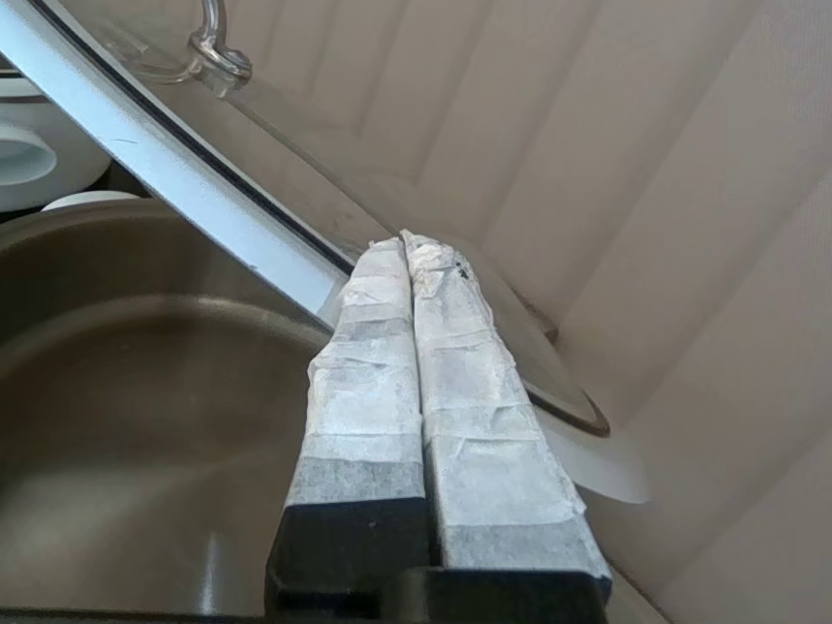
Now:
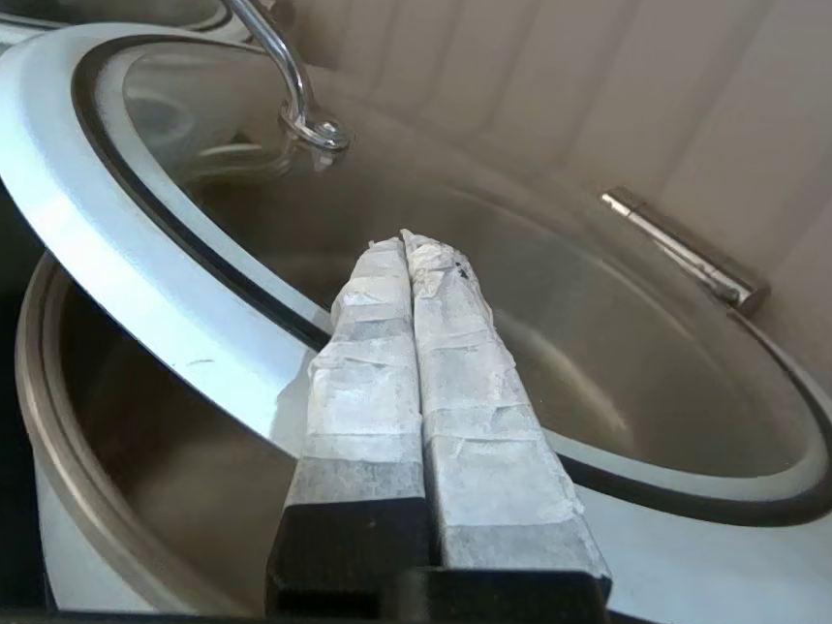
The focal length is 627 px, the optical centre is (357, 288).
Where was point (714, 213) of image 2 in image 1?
[522, 260]
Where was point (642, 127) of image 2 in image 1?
[468, 181]
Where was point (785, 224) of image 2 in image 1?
[573, 273]
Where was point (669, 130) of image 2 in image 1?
[489, 186]
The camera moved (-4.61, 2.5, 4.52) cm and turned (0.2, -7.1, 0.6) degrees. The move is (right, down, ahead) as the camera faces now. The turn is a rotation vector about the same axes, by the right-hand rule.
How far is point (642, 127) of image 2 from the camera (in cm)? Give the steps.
Same point in image 1: (468, 181)
Lens distortion: small
Without the rotation = (468, 181) rotated by (-0.2, 7.1, -0.6) degrees = (549, 178)
Shift in x = 549 - 642 = -93 px
Pixels from centre = 549 - 357 = 192 px
Depth = (focal length × move right - pixels from centre × move ahead) / shift = (627 × (-4.61) - 192 × 4.52) / (-93) = (-2890.47 - 867.84) / (-93) = -3758.31 / (-93) = 40.4 cm
